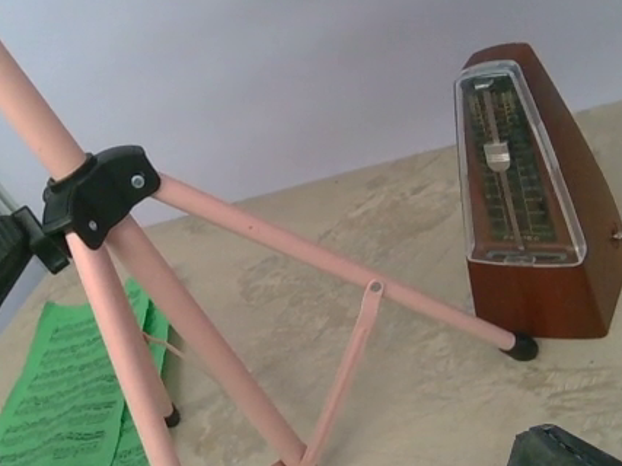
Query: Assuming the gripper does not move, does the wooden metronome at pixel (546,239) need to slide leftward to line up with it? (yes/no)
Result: yes
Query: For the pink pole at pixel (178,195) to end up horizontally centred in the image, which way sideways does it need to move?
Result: right
